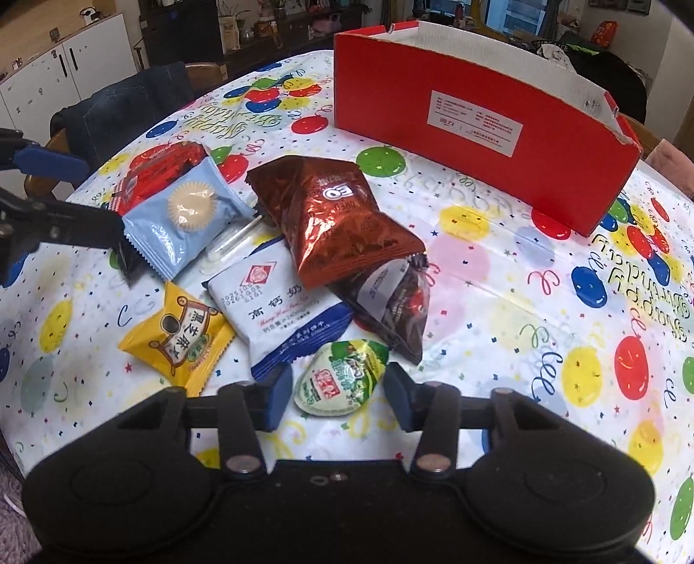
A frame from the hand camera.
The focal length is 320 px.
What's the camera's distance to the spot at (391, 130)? Approximately 28.0 cm
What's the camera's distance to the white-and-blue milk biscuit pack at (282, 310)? Approximately 17.3 cm
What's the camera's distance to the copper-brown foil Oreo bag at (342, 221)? Approximately 16.8 cm
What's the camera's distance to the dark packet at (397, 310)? Approximately 15.7 cm
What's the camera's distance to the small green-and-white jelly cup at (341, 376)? Approximately 15.4 cm
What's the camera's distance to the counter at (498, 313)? Approximately 18.9 cm
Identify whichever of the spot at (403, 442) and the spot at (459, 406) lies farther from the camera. The spot at (403, 442)
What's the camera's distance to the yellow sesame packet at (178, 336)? Approximately 15.7 cm
